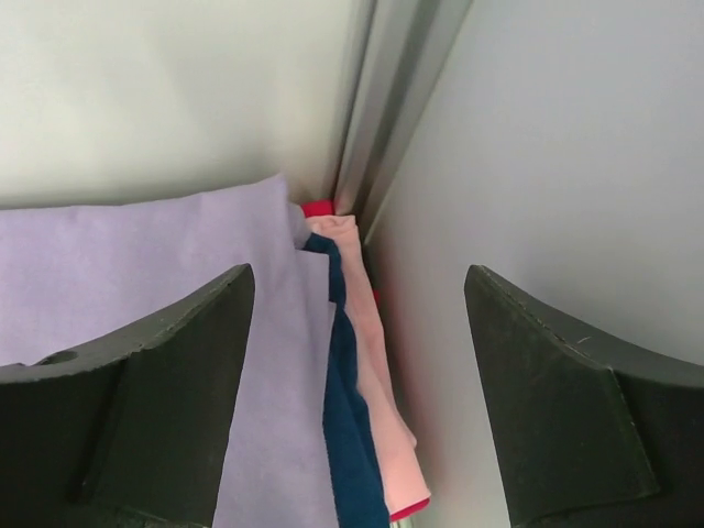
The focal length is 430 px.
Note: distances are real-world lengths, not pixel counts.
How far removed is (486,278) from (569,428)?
56 millimetres

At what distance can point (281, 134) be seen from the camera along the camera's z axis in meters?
0.233

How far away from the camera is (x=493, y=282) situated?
0.430ft

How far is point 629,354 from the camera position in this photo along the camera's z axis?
83 mm

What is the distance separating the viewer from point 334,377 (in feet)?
0.860

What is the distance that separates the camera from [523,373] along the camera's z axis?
0.347 feet

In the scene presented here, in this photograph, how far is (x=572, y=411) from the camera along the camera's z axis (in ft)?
0.282

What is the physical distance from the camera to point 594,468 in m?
0.080

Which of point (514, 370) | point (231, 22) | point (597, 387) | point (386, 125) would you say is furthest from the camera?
point (386, 125)

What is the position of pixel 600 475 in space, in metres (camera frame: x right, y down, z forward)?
(0.045, 0.039, 0.079)

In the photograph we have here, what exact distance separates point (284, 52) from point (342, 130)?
0.065m

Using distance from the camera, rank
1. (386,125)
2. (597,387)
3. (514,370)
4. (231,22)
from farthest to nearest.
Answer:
1. (386,125)
2. (231,22)
3. (514,370)
4. (597,387)

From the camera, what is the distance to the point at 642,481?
0.068 meters

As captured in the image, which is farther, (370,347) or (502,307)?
(370,347)

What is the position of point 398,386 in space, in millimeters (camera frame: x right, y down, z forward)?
(32, 91, 328)

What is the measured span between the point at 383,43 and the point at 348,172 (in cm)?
9.9

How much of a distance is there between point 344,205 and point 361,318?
8.0 cm

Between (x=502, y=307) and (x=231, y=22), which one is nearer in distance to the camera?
(x=502, y=307)

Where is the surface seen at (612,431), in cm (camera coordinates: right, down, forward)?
(4.5, 2.9, 7.5)

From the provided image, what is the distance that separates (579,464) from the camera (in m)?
0.085

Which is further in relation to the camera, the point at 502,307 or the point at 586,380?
the point at 502,307

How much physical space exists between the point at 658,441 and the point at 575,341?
0.030 m
